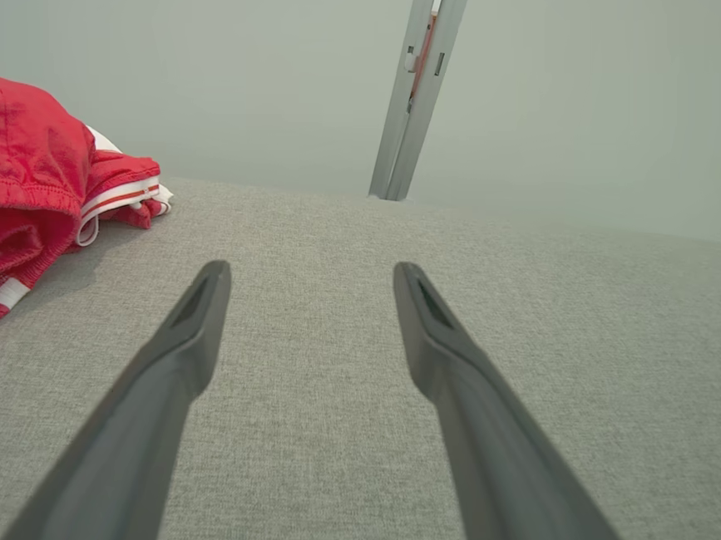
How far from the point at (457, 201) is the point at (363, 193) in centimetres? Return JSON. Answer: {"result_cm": 18.4}
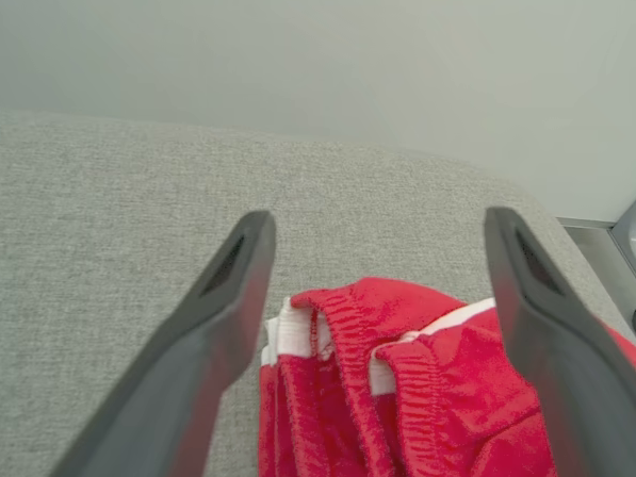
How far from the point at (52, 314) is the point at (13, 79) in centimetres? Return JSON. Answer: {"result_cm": 44.0}
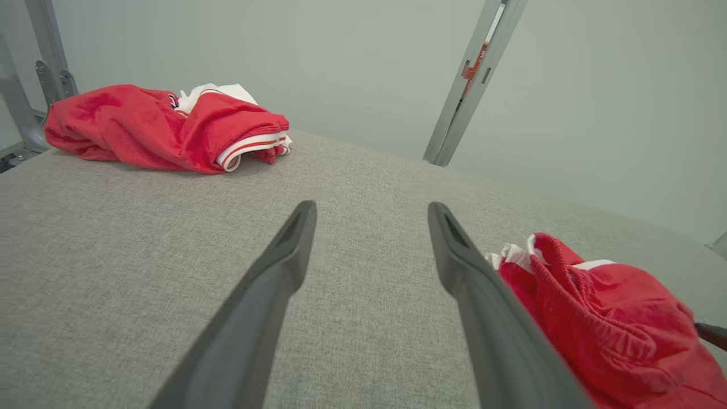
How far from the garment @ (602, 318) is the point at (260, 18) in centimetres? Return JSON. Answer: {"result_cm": 73.3}
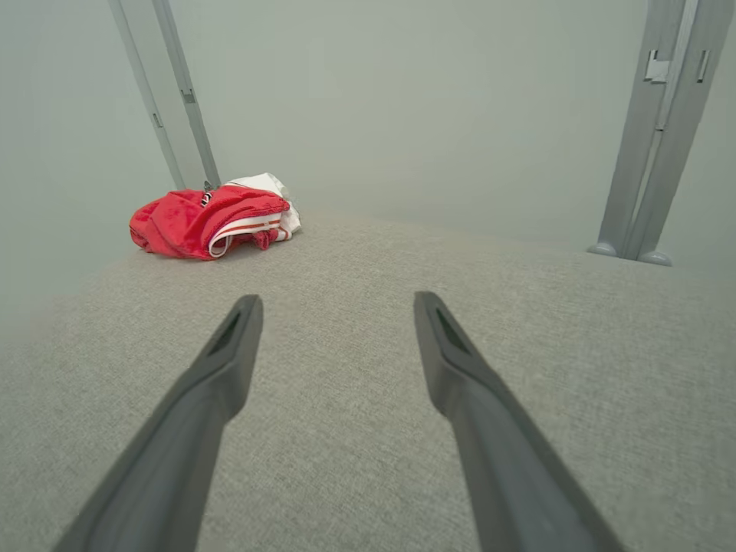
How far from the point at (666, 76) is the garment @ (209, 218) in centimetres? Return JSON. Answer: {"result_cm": 57.0}
